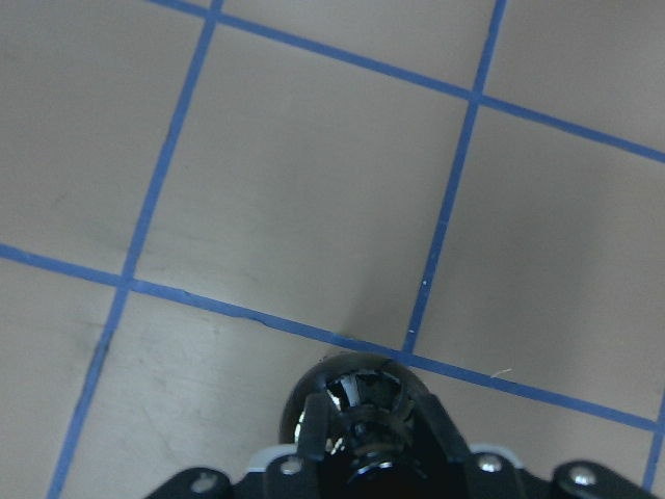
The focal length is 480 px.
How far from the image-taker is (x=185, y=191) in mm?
401

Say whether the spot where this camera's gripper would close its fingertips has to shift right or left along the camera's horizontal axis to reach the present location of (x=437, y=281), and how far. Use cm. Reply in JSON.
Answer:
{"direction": "right", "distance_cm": 7.5}

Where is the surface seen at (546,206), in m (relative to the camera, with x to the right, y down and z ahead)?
(0.187, -0.038, 0.430)

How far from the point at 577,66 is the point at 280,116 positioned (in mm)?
277

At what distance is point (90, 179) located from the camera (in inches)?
15.51

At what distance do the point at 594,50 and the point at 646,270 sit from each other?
0.209 metres

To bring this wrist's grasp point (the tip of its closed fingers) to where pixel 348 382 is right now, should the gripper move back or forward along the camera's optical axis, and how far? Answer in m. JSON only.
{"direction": "forward", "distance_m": 0.034}

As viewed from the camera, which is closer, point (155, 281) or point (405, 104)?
point (155, 281)

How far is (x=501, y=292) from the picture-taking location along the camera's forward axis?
420mm

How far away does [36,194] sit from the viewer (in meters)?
0.389

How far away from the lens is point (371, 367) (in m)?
0.202

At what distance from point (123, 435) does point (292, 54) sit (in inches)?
13.60

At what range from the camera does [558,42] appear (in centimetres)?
44.2

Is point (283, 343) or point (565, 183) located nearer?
point (283, 343)

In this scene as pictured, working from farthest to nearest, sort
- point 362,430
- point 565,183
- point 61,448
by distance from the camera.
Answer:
1. point 565,183
2. point 61,448
3. point 362,430

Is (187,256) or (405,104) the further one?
(405,104)

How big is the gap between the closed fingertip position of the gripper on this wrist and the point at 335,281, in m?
0.249

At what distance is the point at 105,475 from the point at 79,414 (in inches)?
2.07

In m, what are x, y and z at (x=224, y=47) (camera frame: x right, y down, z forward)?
(-0.096, -0.173, 0.412)

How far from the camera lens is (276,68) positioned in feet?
1.363

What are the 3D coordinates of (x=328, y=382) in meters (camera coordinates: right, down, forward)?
(-0.003, 0.055, 0.198)

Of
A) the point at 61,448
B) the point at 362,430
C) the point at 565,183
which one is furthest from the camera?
the point at 565,183

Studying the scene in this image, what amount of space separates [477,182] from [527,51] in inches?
5.20

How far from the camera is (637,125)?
44.4cm

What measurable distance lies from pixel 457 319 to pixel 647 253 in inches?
7.42

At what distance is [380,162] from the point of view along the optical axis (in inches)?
16.46

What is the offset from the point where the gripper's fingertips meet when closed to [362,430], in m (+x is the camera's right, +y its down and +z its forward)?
(-0.003, 0.004, 0.004)
